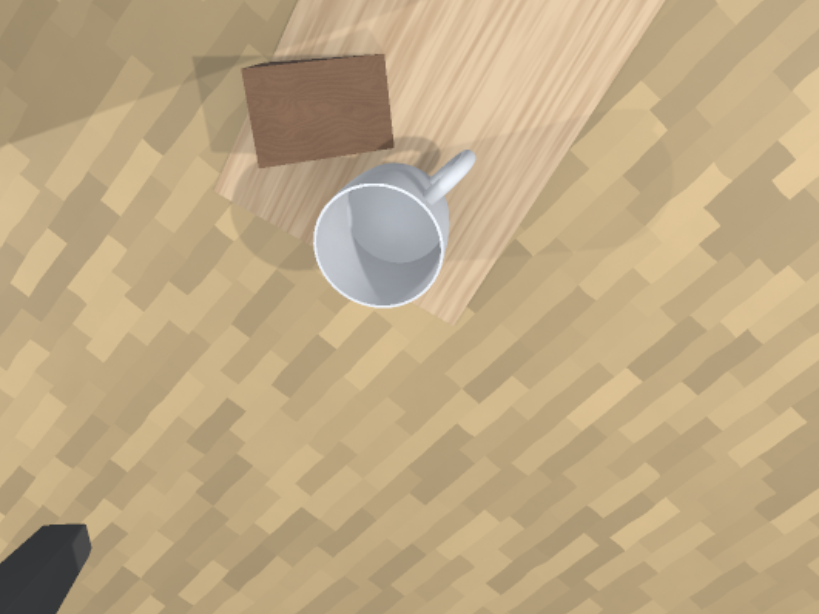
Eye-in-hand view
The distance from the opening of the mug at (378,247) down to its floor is 71 millimeters.
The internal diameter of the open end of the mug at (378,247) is 80 millimeters.
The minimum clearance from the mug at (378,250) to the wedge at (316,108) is 10 millimeters.
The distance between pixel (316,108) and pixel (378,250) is 113 millimeters.
